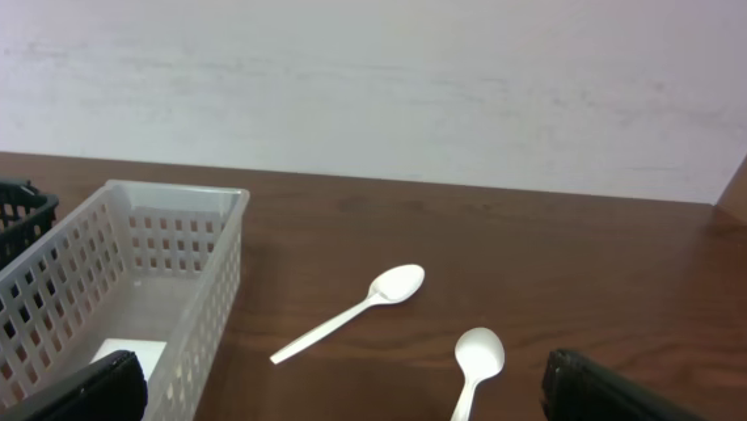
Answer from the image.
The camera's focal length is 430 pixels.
**I need to line up with the spoon at (393,287). How far sideways? Answer in meters. Use signs: + is right.**
+0.052

**In gripper-forward terms, how far away is the spoon at (393,287) from the tips? Answer in meters.**
0.263

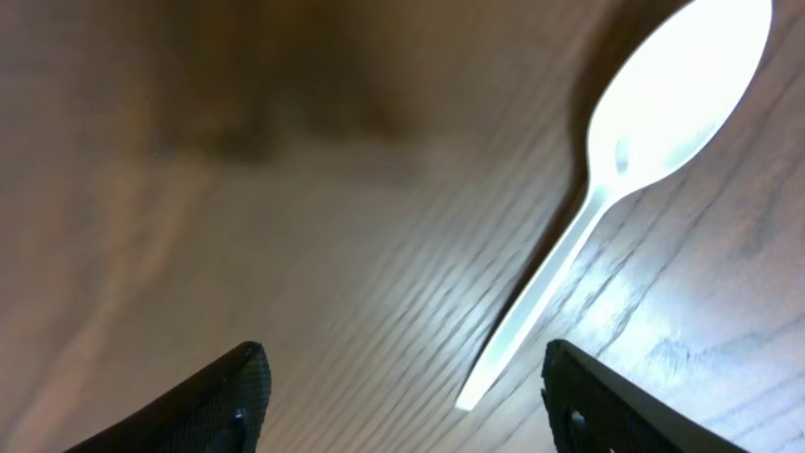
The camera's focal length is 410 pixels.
**I need to line up with the spoon. How far sideways? Answer in meters. Count right as positive.**
+0.085

**In gripper-forward terms, how far away is the spoon from the tips? Answer in meters.**
0.057

